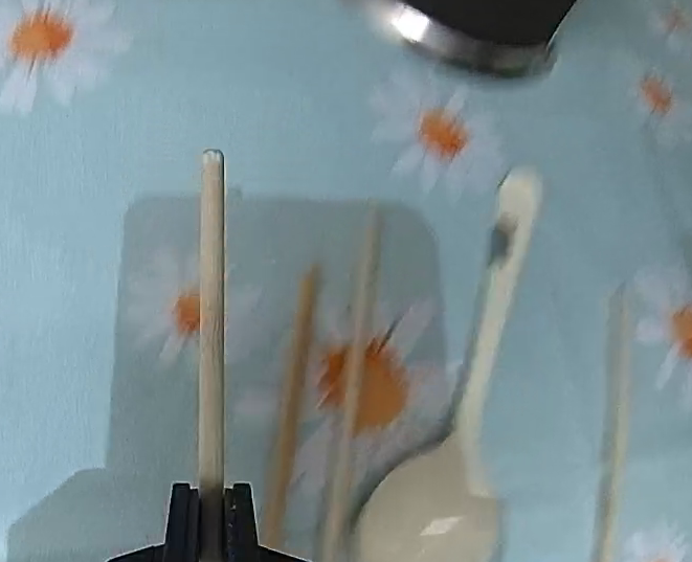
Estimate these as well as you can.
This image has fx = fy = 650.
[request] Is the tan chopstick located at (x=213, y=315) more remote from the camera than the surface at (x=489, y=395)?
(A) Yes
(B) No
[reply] B
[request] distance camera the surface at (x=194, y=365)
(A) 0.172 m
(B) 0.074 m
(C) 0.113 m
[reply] A
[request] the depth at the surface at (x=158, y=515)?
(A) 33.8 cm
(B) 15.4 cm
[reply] B
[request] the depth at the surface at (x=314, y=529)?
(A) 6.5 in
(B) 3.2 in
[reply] A
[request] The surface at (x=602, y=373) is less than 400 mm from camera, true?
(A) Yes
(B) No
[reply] A
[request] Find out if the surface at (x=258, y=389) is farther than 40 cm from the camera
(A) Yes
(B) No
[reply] B
